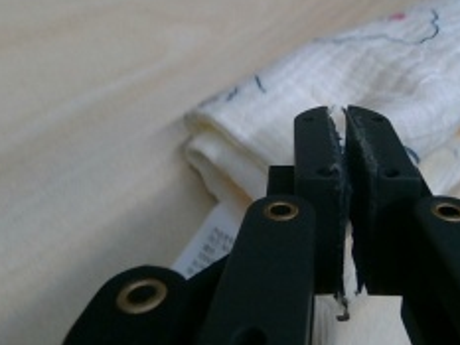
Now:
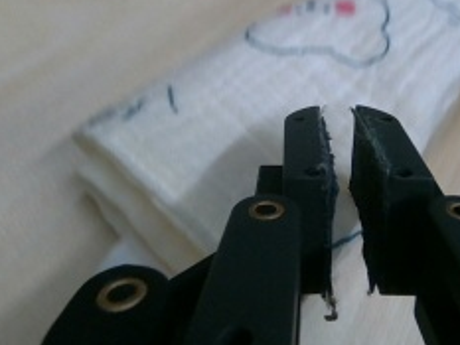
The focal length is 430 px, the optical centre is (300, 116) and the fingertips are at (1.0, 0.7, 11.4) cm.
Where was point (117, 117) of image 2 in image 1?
[221, 99]
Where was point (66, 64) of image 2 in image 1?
[178, 69]
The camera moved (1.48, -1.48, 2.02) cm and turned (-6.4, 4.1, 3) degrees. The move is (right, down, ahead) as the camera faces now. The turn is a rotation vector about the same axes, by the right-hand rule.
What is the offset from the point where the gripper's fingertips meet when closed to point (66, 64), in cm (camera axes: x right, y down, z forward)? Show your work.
Match in image 1: (178, 69)
Lens distortion: small
Corrected for the turn = (178, 69) rotated by (6.4, -4.1, -3) degrees = (138, 25)
Parallax in x = 138 − 66 = 72 px
Pixels from centre = 138 − 300 = -162 px
Depth = (focal length × move right − pixels from centre × move ahead) ÷ parallax = (430 × 1.48 − (-162) × 2.02) ÷ 72 = (636.4 − (-327.24)) ÷ 72 = 963.64 ÷ 72 = 13.4 cm
Right of the camera = (x − centre x) × depth ÷ focal length = (66 − 300) × 13.4 ÷ 430 = -7.3 cm
Down from the camera = (y − centre y) × depth ÷ focal length = (64 − 116) × 13.4 ÷ 430 = -1.6 cm
Offset = (right, down, depth) − fingertips = (-7.3, -1.6, 13.4) − (1.0, 0.7, 11.4) = (-8.3, -2.3, 2.0) cm
Between the fingers? no
